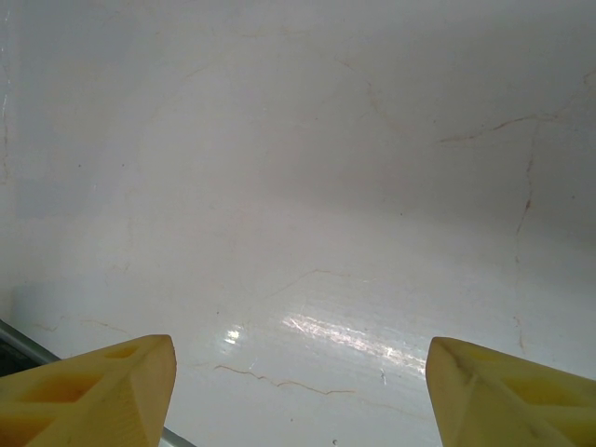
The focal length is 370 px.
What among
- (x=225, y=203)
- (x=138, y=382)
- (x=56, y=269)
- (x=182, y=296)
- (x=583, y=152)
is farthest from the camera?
(x=56, y=269)

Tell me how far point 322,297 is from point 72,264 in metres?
0.245

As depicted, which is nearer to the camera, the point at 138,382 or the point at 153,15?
the point at 138,382

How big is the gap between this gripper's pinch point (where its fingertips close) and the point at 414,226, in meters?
0.099

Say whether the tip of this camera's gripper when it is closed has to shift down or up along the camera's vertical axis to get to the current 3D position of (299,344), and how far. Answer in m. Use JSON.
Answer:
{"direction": "down", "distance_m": 0.034}

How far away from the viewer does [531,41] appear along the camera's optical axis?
0.474 ft

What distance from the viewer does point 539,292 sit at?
0.146 m

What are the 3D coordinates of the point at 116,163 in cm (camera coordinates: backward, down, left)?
(-28.2, -4.7, 13.9)

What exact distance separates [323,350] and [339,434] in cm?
4.5

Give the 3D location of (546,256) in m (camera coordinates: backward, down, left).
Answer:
(-0.145, 0.013, -0.100)

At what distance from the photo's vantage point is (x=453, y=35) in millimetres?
159

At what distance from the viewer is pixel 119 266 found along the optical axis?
0.285m

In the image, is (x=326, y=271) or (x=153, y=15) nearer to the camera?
(x=326, y=271)

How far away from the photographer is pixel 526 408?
60 millimetres

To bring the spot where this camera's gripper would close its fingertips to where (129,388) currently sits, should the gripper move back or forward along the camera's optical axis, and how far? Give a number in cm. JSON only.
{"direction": "back", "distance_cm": 2.3}

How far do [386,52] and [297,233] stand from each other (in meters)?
0.101

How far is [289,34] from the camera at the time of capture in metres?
0.200

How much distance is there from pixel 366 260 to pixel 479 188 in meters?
0.061

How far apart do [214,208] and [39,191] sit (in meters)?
0.223

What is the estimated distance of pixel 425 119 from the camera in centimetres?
16.6

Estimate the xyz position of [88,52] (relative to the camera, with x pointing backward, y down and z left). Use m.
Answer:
(-0.295, -0.139, 0.169)

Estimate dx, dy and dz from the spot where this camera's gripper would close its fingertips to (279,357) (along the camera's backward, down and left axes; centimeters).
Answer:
(-11.8, 4.4, 1.1)

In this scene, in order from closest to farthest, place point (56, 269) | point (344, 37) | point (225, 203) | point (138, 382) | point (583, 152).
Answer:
point (138, 382) < point (583, 152) < point (344, 37) < point (225, 203) < point (56, 269)

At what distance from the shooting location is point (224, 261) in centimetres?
23.0

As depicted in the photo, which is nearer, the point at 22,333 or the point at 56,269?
the point at 56,269

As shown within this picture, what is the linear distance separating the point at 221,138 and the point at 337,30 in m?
0.092

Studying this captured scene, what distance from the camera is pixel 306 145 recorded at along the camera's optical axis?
0.197 metres
